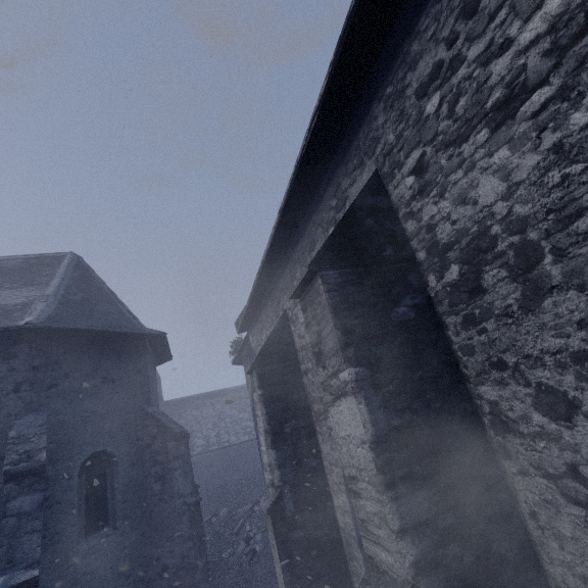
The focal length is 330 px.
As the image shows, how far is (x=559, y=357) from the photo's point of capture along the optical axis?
2.16 meters

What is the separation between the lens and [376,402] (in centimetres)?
262

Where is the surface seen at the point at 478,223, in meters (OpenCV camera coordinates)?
(1.46, -0.57, 2.58)

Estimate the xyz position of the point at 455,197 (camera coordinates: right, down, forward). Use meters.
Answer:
(1.37, -0.82, 2.75)

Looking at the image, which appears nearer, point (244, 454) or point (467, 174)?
point (467, 174)

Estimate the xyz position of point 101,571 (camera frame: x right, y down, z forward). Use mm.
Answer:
(-4570, 6565, 7972)

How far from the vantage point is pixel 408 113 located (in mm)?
3121

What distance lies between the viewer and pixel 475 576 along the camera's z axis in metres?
2.34

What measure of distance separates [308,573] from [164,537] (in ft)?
17.3

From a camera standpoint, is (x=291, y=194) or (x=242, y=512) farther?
(x=242, y=512)

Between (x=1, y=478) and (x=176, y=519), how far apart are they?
4214 mm

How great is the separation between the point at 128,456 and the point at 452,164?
10.6m

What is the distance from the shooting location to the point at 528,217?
2.22 metres

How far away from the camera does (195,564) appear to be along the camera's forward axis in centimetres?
866

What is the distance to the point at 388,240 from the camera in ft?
10.8

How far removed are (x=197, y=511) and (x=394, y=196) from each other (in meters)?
10.1

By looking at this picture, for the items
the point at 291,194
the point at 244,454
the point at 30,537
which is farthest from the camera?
the point at 244,454

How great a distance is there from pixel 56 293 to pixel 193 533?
26.7 feet

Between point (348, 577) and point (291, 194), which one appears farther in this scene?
point (348, 577)

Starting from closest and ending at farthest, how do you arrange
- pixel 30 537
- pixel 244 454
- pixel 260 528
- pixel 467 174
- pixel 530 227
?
pixel 530 227, pixel 467 174, pixel 30 537, pixel 260 528, pixel 244 454

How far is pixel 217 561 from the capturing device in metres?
9.48

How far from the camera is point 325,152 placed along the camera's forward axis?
14.9 feet

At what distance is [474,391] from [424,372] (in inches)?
17.9
